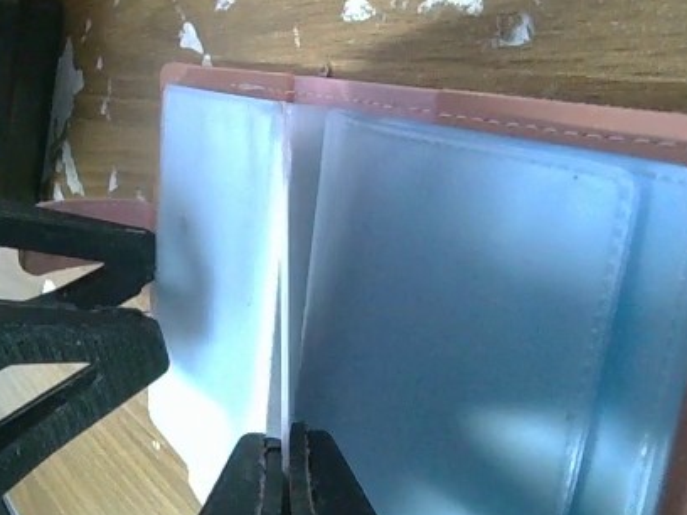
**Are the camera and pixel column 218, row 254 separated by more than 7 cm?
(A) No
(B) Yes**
B

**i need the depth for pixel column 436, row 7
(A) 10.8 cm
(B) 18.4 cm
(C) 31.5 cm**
A

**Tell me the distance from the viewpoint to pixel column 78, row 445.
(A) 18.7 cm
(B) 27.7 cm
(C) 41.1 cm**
B

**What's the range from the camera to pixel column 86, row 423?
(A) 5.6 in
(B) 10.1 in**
A

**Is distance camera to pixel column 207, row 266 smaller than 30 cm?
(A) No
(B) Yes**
B

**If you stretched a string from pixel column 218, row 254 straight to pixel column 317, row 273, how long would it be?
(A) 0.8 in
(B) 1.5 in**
B

